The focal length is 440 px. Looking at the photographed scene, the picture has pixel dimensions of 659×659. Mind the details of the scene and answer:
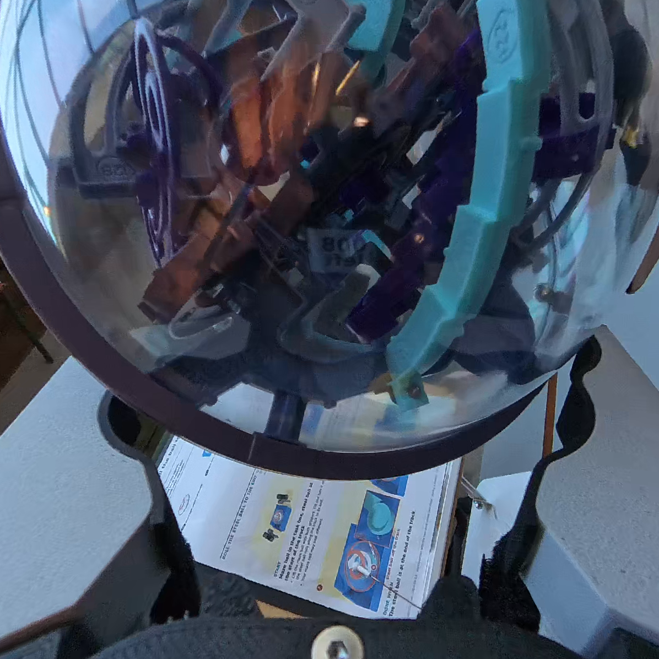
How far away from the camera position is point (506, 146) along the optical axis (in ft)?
0.21

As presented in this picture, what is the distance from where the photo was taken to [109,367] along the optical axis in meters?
0.09

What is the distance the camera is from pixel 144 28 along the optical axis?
0.244 ft

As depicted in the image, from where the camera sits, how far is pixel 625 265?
0.09 metres

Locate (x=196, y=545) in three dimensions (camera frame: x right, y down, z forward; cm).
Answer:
(-16.2, 27.0, 55.4)

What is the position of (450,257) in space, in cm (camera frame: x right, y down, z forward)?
(2.0, -1.2, 7.2)

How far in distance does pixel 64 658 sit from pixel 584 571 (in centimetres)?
6.9

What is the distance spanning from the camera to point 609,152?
0.08 m

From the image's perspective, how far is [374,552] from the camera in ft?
1.72

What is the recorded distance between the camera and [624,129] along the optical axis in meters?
0.08

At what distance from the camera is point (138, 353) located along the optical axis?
0.286 feet

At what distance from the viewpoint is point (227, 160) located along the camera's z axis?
3.00 inches

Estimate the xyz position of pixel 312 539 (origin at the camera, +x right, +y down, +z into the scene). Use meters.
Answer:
(-0.018, 0.258, 0.539)
